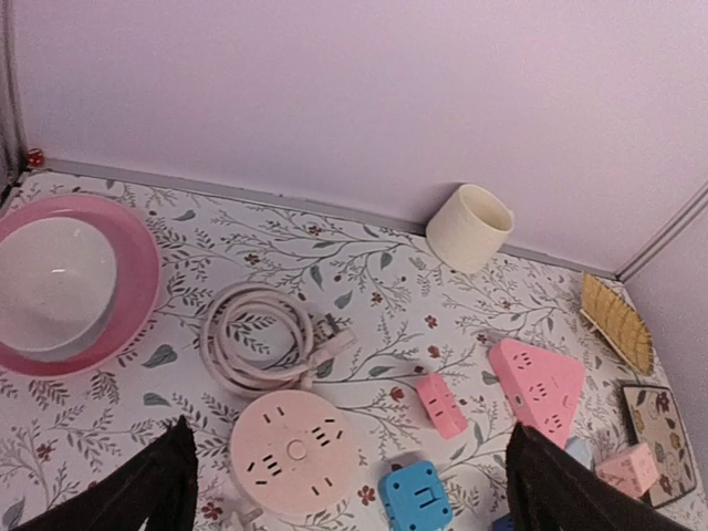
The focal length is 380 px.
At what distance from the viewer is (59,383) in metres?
0.232

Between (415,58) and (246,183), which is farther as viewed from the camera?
(246,183)

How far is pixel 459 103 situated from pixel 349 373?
32.7 cm

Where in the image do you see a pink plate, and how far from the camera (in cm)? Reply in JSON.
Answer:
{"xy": [134, 288], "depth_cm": 29.1}

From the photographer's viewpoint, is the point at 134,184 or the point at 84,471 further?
the point at 134,184

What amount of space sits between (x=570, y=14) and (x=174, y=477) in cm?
50.6

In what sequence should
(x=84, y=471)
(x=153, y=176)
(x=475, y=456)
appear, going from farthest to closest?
(x=153, y=176) → (x=475, y=456) → (x=84, y=471)

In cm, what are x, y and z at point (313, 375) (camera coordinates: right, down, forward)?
(-3.4, 10.5, 33.3)

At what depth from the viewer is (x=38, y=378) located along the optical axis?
20.4 centimetres

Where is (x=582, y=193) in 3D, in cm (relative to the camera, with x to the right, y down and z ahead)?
(39.1, -11.4, 54.9)

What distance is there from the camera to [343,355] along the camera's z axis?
14.06 inches

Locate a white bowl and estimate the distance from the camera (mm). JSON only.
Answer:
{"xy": [50, 282], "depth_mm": 249}

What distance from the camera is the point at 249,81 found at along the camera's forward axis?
361mm

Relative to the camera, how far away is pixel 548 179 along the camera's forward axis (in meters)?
0.519

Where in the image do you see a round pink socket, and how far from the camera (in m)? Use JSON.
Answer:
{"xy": [293, 451], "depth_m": 0.253}

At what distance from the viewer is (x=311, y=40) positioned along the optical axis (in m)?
0.335

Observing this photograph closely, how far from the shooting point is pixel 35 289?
241 millimetres

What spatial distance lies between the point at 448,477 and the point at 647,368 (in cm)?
47.2

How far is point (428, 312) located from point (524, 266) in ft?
0.826

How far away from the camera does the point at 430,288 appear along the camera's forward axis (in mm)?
462
